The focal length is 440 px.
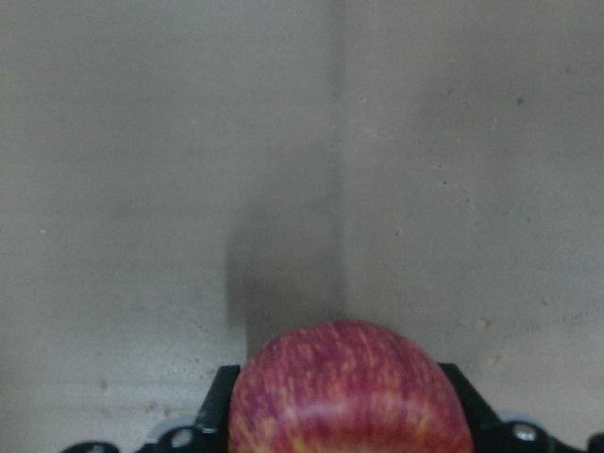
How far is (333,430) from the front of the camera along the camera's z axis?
0.361 ft

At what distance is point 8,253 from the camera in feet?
0.520

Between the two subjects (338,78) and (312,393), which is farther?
(338,78)

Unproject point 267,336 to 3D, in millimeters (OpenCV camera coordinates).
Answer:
(-15, 41, 157)

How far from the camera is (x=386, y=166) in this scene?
15.2 cm

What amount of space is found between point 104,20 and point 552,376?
0.202 metres

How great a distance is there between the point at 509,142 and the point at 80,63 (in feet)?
0.497

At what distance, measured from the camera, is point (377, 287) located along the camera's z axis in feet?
0.509

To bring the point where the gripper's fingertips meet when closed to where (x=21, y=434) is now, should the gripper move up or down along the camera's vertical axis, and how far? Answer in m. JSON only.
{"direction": "down", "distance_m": 0.020}

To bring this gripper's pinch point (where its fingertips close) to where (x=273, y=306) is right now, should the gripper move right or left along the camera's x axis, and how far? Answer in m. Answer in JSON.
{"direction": "left", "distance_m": 0.023}

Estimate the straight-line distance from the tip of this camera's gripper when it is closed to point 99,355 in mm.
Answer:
88

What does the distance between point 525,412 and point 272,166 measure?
0.127 m

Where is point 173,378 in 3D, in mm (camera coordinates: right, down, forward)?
(-49, 57, 160)

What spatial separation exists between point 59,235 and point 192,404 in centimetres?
7.8

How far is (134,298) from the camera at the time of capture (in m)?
0.158

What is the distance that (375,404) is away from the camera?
0.111m

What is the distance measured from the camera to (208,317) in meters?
0.158

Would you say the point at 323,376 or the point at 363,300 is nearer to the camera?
the point at 323,376

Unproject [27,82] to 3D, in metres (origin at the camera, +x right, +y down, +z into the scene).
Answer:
(-0.099, -0.050, 0.153)

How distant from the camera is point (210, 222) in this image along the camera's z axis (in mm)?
155

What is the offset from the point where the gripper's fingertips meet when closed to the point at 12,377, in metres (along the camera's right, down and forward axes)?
(-0.121, -0.003, 0.003)

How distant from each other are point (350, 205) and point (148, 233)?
0.239 feet

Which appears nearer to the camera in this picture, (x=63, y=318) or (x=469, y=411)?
(x=469, y=411)

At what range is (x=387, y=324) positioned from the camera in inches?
6.14
